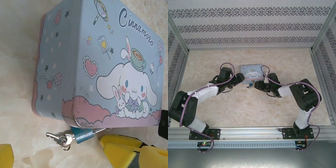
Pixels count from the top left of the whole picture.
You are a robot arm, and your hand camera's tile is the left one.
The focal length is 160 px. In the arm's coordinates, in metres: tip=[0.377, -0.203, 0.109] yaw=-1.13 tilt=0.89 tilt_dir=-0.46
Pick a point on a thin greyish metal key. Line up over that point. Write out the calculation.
Thin greyish metal key: at (52, 136)
Going straight down, the gripper lands at: (14, 131)
Gap right in the picture ≈ 0.047 m
Gap up in the picture ≈ -0.011 m
Picture right, in the arm's axes = (cos(yaw), sin(yaw)) = (cos(-1.13), sin(-1.13)) = (0.427, -0.904)
Picture up, in the arm's axes = (-sin(yaw), cos(yaw)) = (0.904, 0.427)
Move = gap right × picture right + gap up × picture up = 0.047 × (0.427, -0.904) + (-0.011) × (0.904, 0.427) = (0.010, -0.047) m
New position = tip + move = (0.377, -0.203) + (0.010, -0.047) = (0.387, -0.250) m
Distance to move = √(0.010² + (-0.047)²) = 0.048 m
Already lined up (within 0.02 m)? 0.048 ≥ 0.02, so no
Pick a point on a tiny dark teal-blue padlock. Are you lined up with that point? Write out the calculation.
Tiny dark teal-blue padlock: at (83, 136)
Going straight down, the gripper lands at: (14, 131)
Gap right in the picture ≈ 0.085 m
Gap up in the picture ≈ -0.014 m
Picture right, in the arm's axes = (cos(yaw), sin(yaw)) = (cos(-1.13), sin(-1.13)) = (0.427, -0.904)
Picture up, in the arm's axes = (-sin(yaw), cos(yaw)) = (0.904, 0.427)
Move = gap right × picture right + gap up × picture up = 0.085 × (0.427, -0.904) + (-0.014) × (0.904, 0.427) = (0.024, -0.083) m
New position = tip + move = (0.377, -0.203) + (0.024, -0.083) = (0.401, -0.286) m
Distance to move = √(0.024² + (-0.083)²) = 0.086 m
Lined up (within 0.02 m)? 0.086 ≥ 0.02, so no
